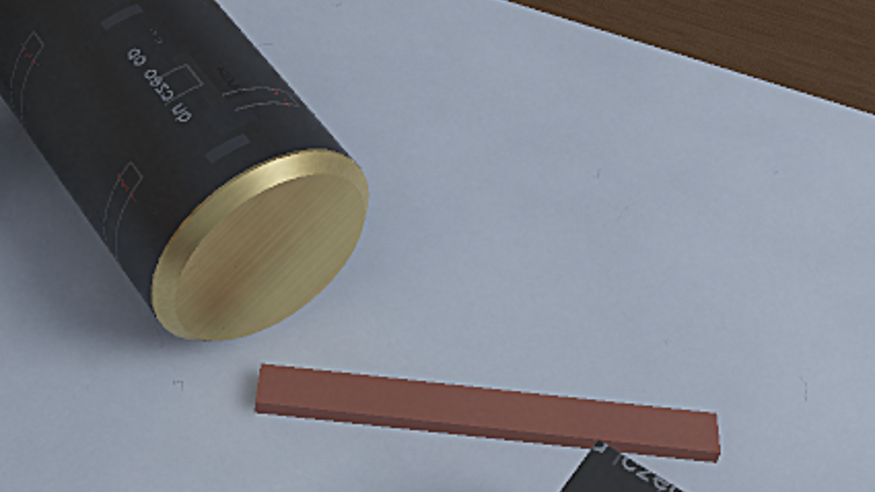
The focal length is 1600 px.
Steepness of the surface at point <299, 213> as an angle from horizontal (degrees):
90
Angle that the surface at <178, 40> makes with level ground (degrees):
4
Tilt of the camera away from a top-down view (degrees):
42
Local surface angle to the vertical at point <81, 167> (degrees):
14
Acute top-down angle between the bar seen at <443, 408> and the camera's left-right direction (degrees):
2
